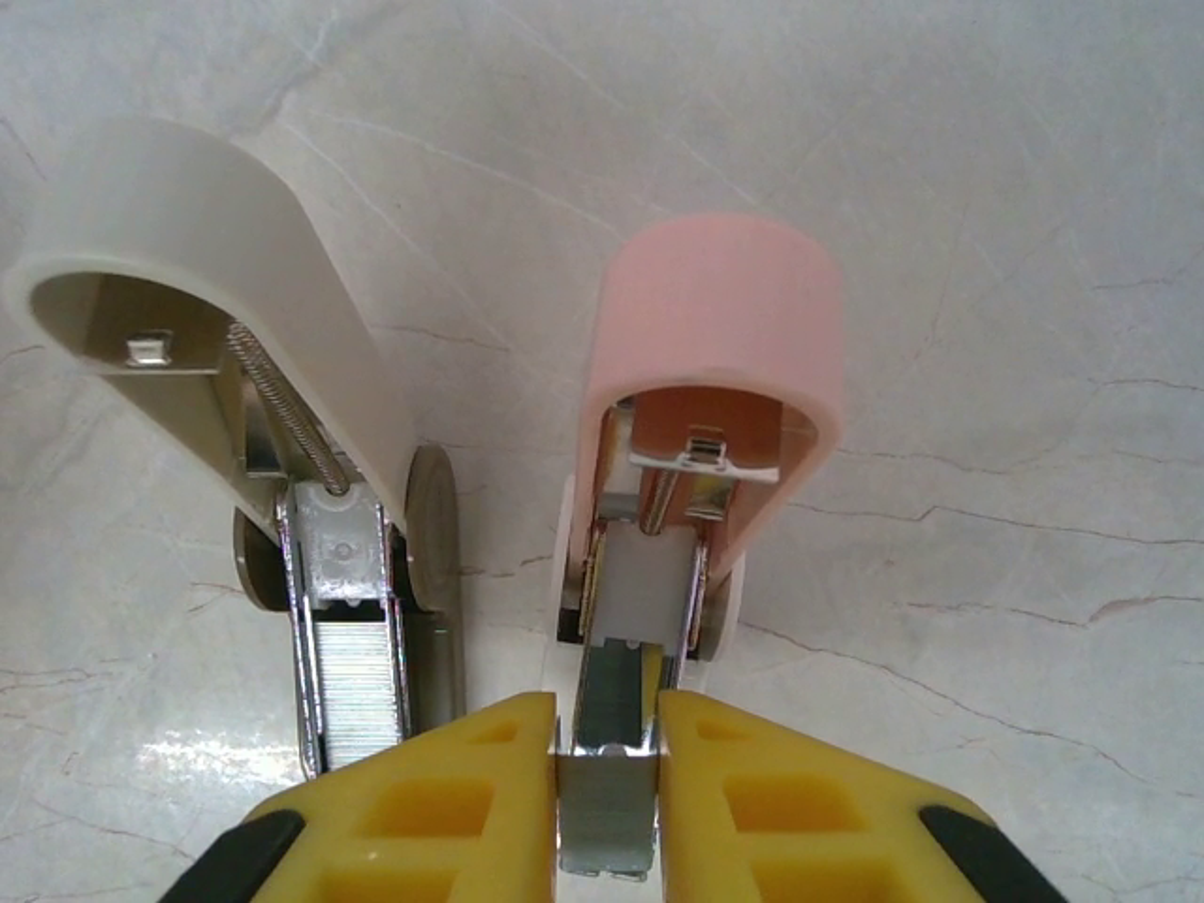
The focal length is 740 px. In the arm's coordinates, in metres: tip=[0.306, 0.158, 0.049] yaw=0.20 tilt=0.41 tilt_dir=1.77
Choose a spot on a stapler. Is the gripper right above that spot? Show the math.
Stapler: pixel (715, 320)
Spot straight below the gripper: (605, 732)
Error right in the image ≈ 0.010 m
Error up in the image ≈ 0.047 m
Image right, in the arm's axes = (cos(yaw), sin(yaw)) = (cos(0.20), sin(0.20)) = (0.980, 0.199)
Image up, in the arm's axes = (-sin(yaw), cos(yaw)) = (-0.199, 0.980)
Move = error right × image right + error up × image up = 0.010 × (0.980, 0.199) + 0.047 × (-0.199, 0.980) = (0.000, 0.048) m
Goal = tip + move = (0.306, 0.158) + (0.000, 0.048) = (0.306, 0.206) m
Distance to move = √(0.000² + 0.048²) = 0.048 m
Lined up (within 0.02 m)? 0.048 ≥ 0.02, so no
